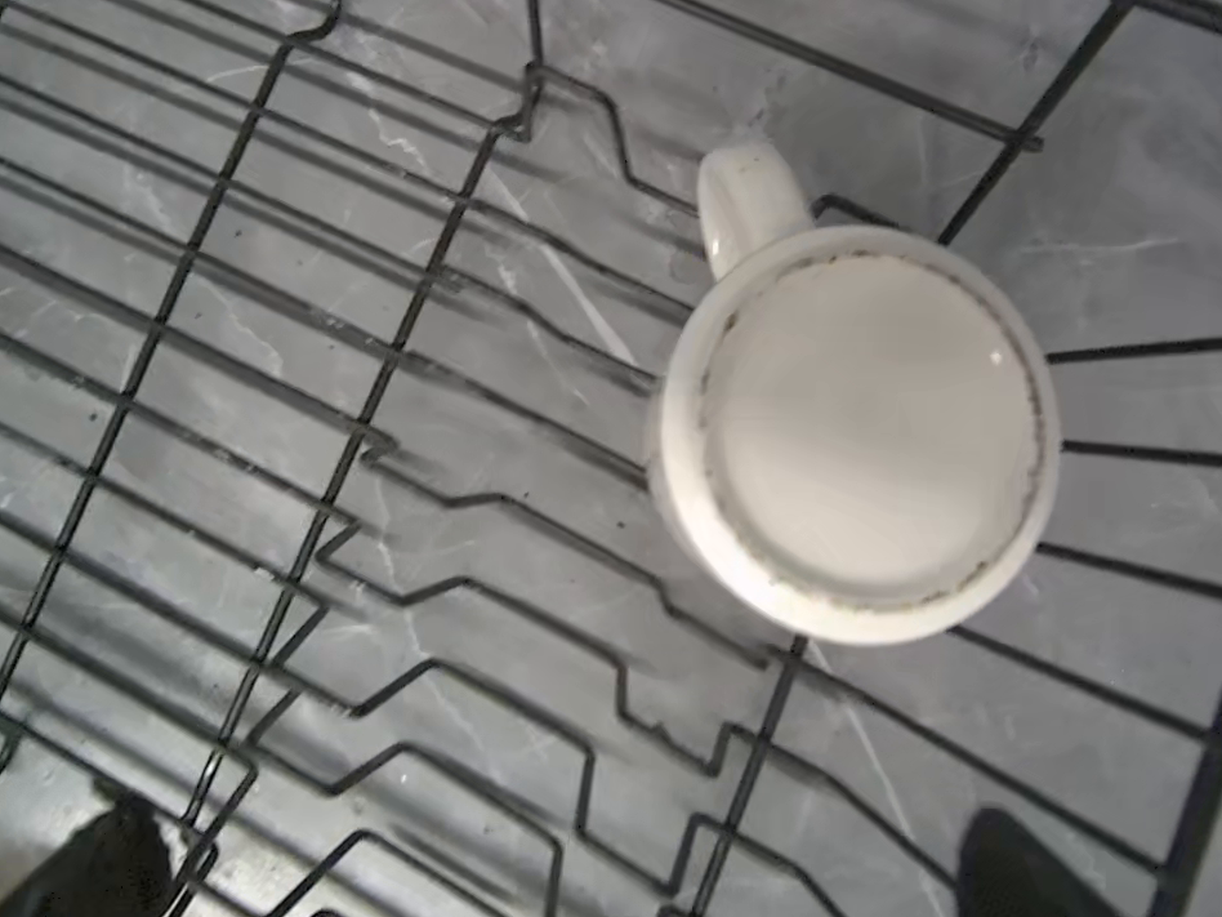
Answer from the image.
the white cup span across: 7.9 centimetres
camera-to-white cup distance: 17.8 centimetres
